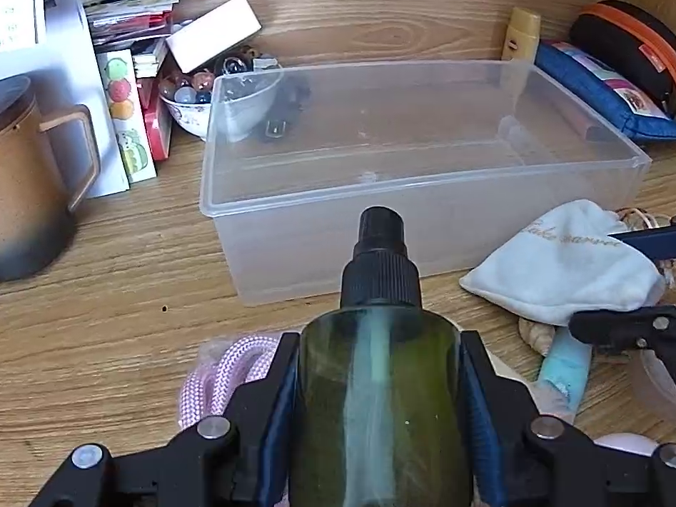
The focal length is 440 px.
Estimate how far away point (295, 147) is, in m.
0.353
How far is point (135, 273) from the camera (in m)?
0.241
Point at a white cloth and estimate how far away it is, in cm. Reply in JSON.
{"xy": [562, 266], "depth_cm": 20.9}
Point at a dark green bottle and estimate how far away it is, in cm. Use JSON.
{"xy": [380, 457], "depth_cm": 7.7}
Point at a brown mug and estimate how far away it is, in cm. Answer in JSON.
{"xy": [27, 231], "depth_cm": 20.9}
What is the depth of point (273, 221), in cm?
19.4
